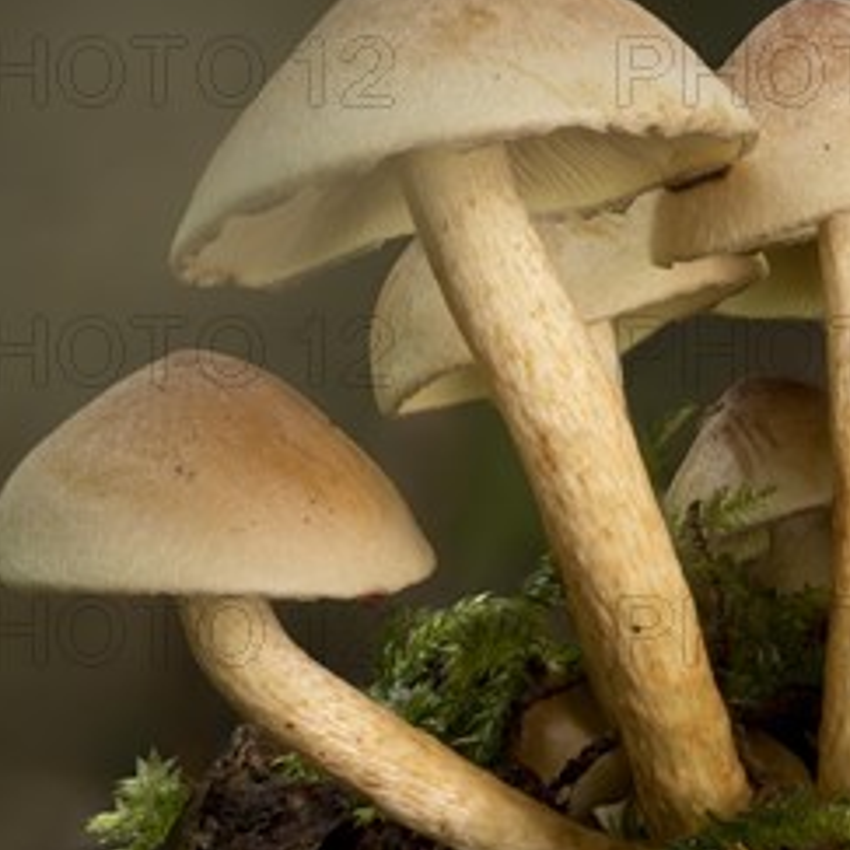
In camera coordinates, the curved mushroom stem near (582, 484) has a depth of 25.5 cm.
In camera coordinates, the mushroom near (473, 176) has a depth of 25.0 cm.
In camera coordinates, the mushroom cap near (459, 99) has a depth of 22.6 cm.
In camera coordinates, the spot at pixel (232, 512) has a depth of 23.6 cm.
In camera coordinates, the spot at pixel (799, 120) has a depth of 25.4 cm.
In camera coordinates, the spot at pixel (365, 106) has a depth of 22.6 cm.
